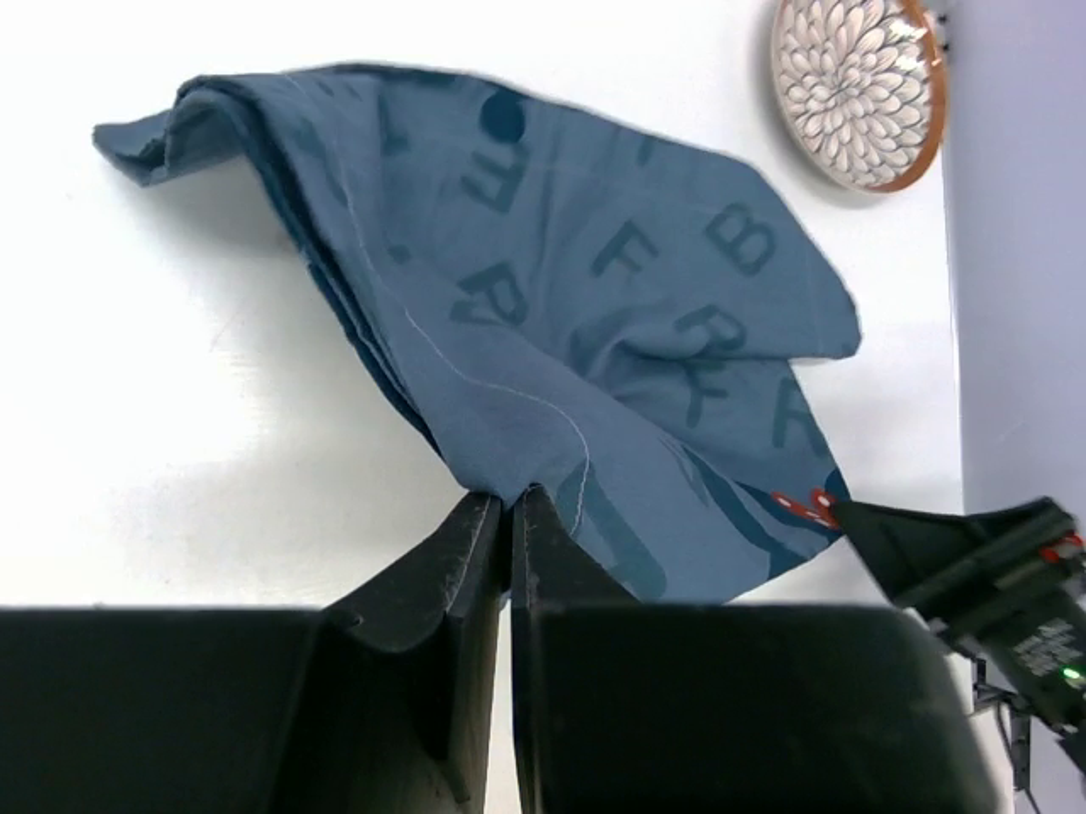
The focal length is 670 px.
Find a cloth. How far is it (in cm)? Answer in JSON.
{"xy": [579, 295], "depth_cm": 47.3}
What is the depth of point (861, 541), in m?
0.41
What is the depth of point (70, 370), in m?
0.35
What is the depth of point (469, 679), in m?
0.07
